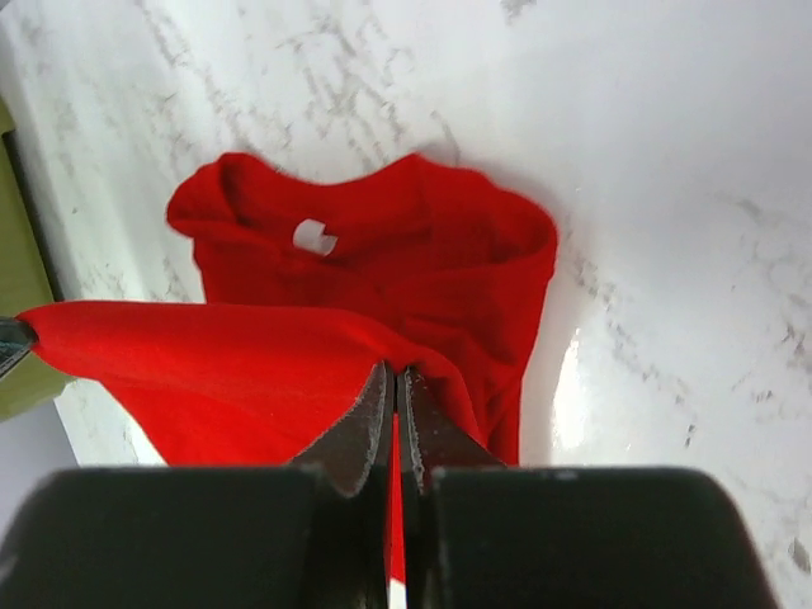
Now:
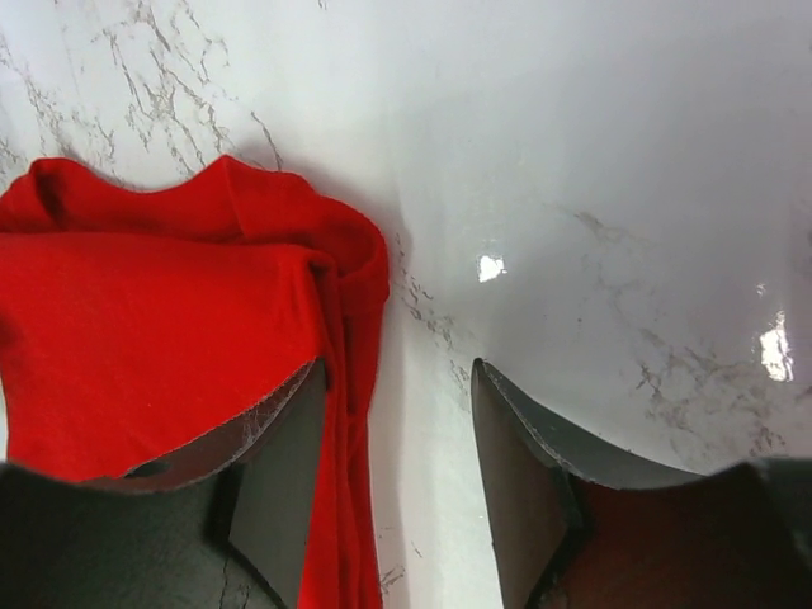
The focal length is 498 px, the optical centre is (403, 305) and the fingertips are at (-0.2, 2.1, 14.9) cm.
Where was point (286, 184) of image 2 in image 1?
[469, 180]
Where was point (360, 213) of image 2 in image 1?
[536, 206]
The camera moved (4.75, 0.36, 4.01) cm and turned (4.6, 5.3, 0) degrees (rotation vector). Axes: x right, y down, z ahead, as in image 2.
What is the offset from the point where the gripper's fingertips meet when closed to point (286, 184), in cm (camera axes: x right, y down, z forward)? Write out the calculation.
Match in image 1: (469, 180)
Lens distortion: small
Without the rotation = (469, 180) rotated by (-4.6, -5.3, 0) degrees = (422, 223)
Shift in x = 422 − 286 = 136 px
Pixels from centre = 422 − 403 = 19 px
Depth = (focal length × move right − pixels from centre × move ahead) / shift = (498 × 4.75 − 19 × 4.01) / 136 = (2365.5 − 76.19) / 136 = 2289.31 / 136 = 16.8 cm
Right of the camera = (x − centre x) × depth / focal length = (286 − 403) × 16.8 / 498 = -3.9 cm
Down from the camera = (y − centre y) × depth / focal length = (184 − 305) × 16.8 / 498 = -4.1 cm
From the fingertips = (right, down, depth) − fingertips = (-3.9, -4.1, 16.8) − (-0.2, 2.1, 14.9) = (-3.7, -6.2, 1.9) cm
Between the fingers? no
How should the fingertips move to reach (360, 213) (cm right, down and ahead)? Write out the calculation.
Match in image 1: (536, 206)
Lens distortion: small
Without the rotation = (536, 206) rotated by (-4.6, -5.3, 0) degrees = (486, 249)
Shift in x = 486 − 360 = 126 px
Pixels from centre = 486 − 403 = 83 px
Depth = (focal length × move right − pixels from centre × move ahead) / shift = (498 × 4.75 − 83 × 4.01) / 126 = (2365.5 − 332.83) / 126 = 2032.67 / 126 = 16.1 cm
Right of the camera = (x − centre x) × depth / focal length = (360 − 403) × 16.1 / 498 = -1.4 cm
Down from the camera = (y − centre y) × depth / focal length = (213 − 305) × 16.1 / 498 = -3.0 cm
From the fingertips = (right, down, depth) − fingertips = (-1.4, -3.0, 16.1) − (-0.2, 2.1, 14.9) = (-1.2, -5.1, 1.2) cm
Between the fingers? no
